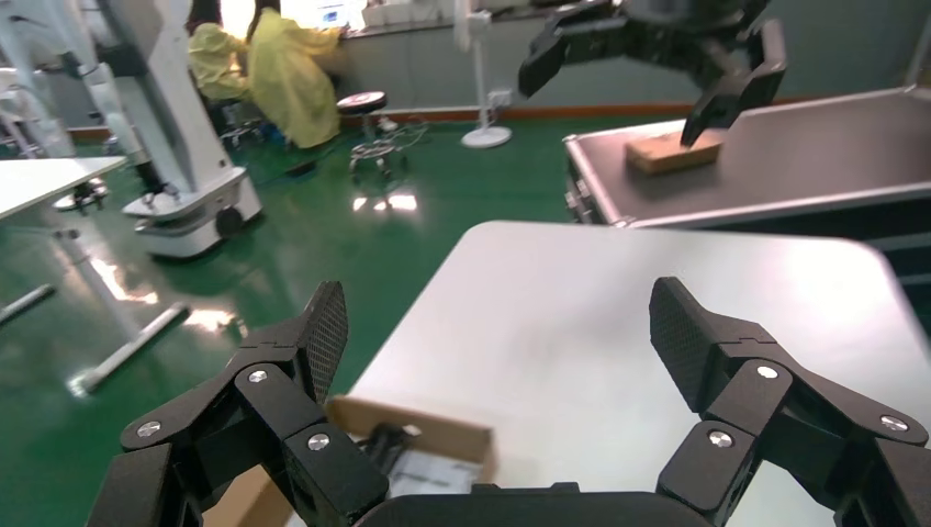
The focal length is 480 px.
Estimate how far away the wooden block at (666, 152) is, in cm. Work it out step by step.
Real size ≈ 27.7 cm
Edges: (628, 160), (721, 143)
Apparent size = √((721 − 628)² + (160 − 143)²) = 95 px
Distance = focal length × real size / apparent size = 480 × 27.7 / 95 = 140.0 cm
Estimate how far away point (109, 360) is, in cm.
172.3
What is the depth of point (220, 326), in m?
1.897
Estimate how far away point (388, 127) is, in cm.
363.7
